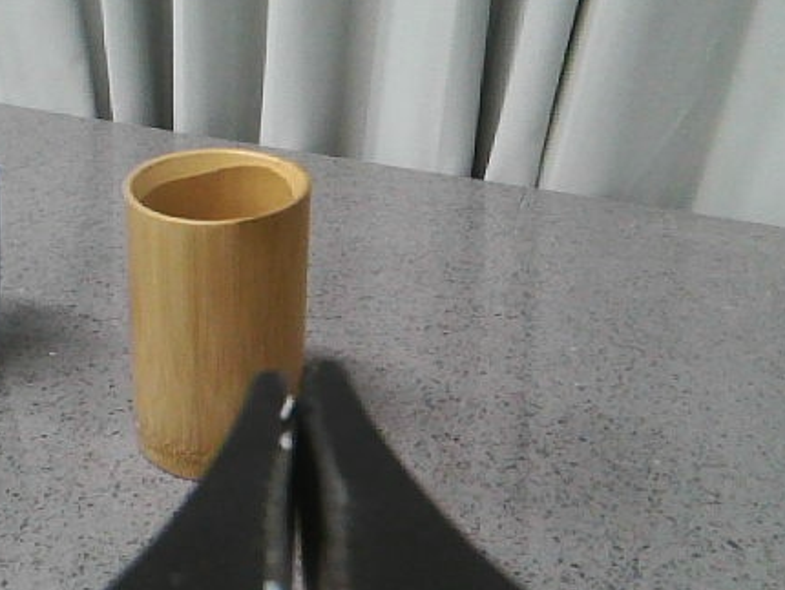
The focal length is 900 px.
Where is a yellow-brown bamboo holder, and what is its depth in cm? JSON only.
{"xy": [238, 247], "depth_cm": 35.4}
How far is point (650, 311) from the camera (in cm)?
55.2
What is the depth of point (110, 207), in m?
0.665
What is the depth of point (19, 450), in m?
0.417
